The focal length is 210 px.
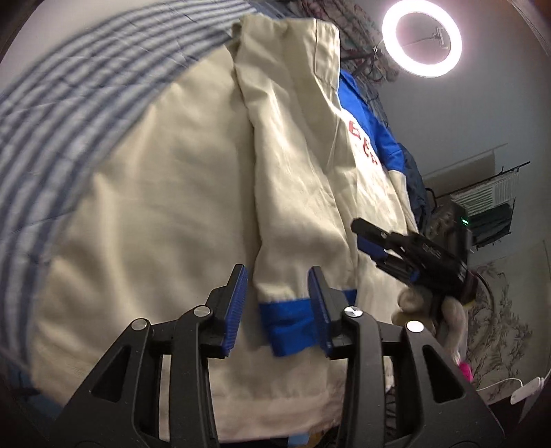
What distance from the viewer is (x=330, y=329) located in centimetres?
7.2

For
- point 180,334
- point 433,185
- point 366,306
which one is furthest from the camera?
point 433,185

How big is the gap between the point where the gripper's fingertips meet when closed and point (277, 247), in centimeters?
4.4

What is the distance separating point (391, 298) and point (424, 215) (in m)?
0.461

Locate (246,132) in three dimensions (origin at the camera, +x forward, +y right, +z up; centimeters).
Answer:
(21.6, -3.2, 9.3)

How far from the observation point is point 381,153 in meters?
0.534

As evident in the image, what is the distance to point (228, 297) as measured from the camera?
88mm

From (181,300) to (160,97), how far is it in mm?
179

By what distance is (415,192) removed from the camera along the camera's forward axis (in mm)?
583

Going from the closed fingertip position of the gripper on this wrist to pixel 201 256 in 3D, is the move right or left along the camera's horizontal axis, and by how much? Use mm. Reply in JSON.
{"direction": "left", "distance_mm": 57}

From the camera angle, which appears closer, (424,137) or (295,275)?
(295,275)

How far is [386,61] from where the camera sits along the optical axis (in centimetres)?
75.4

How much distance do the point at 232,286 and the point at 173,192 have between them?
96 mm

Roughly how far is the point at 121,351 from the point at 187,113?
195mm

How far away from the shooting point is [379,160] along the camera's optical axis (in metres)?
0.524

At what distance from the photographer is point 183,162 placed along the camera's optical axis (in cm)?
16.1

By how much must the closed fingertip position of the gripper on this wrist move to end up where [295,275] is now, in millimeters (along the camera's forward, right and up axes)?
(49, 17, -14)

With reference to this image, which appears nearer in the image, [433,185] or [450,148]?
[450,148]

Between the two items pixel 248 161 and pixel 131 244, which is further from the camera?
pixel 248 161

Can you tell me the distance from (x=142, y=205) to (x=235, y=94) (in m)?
0.172

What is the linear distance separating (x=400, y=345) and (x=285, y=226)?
0.127 meters

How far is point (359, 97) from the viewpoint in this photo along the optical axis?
51.8 cm

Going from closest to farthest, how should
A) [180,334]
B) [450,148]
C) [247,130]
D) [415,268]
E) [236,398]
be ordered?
[180,334] < [236,398] < [415,268] < [247,130] < [450,148]

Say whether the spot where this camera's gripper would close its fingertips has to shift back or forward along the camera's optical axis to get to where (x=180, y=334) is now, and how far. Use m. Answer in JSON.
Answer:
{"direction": "back", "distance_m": 0.069}

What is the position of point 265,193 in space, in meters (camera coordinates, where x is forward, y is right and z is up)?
(0.178, -0.009, 0.022)

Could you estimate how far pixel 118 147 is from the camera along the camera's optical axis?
0.124 m

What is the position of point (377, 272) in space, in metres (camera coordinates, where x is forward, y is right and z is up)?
(0.329, 0.175, -0.092)
